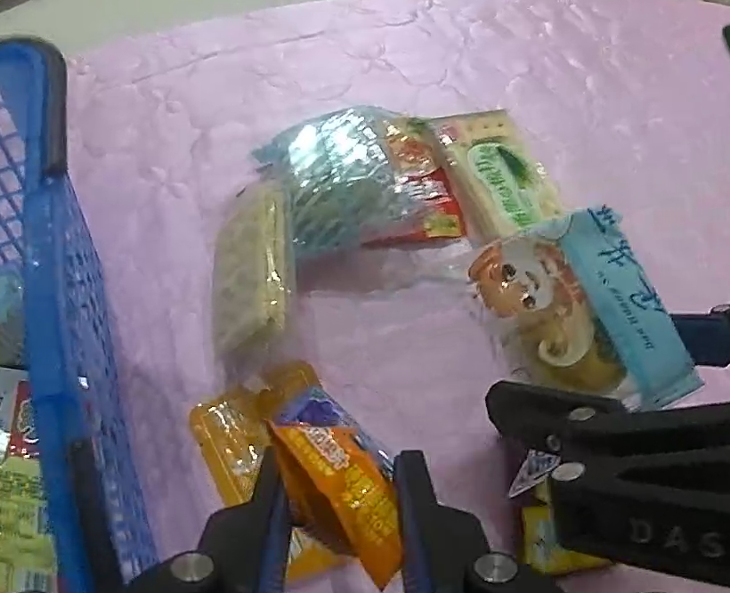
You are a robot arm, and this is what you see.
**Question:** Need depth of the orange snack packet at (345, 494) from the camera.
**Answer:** 10.0 cm

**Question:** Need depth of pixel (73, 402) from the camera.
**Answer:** 11.1 cm

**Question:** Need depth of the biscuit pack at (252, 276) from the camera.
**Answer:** 22.6 cm

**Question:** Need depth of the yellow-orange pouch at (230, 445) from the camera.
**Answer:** 22.3 cm

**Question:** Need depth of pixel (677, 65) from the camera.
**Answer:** 39.7 cm

